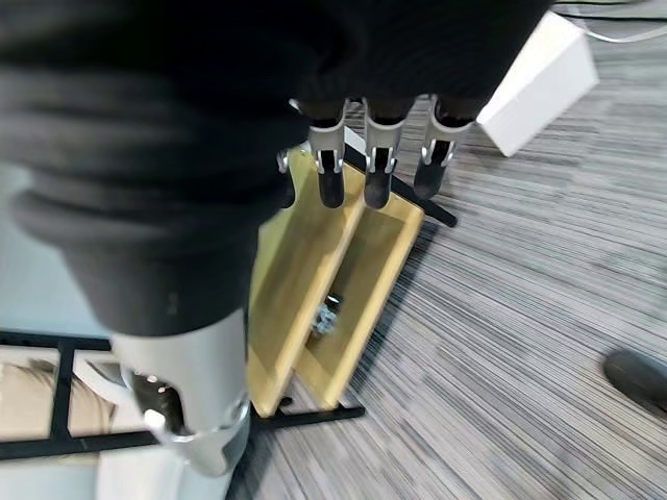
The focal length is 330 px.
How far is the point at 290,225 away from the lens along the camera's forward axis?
78.6 cm

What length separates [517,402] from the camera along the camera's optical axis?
0.602 meters

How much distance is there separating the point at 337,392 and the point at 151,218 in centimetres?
82.1

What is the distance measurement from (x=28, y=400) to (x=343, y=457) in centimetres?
95.8

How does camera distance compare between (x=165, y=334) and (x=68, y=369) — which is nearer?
(x=165, y=334)

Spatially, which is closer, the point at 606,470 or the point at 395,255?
the point at 606,470

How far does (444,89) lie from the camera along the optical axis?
0.251 feet

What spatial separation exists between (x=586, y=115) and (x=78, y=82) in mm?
852

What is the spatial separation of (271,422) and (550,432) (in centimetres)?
50.2

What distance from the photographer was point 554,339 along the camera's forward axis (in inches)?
23.01

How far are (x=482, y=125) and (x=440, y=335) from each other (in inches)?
17.67

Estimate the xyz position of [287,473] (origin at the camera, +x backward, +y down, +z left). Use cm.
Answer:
(-100.2, 63.2, 9.5)

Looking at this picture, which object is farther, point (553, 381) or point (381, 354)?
point (381, 354)

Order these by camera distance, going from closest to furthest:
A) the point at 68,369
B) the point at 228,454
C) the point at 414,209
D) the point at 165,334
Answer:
the point at 165,334
the point at 228,454
the point at 68,369
the point at 414,209

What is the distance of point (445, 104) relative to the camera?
0.320 feet

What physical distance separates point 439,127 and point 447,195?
76.8 cm

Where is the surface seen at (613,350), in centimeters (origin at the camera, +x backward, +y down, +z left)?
(-52.2, 13.5, -47.0)

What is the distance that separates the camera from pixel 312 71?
6.0 cm

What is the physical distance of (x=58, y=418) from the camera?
482 millimetres

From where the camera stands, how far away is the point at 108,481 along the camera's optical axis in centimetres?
97.8

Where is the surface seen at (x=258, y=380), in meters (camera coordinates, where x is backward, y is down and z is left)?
(-0.723, 0.253, 0.131)

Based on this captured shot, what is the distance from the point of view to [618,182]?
57.1 cm

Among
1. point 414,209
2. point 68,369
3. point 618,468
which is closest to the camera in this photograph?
point 618,468
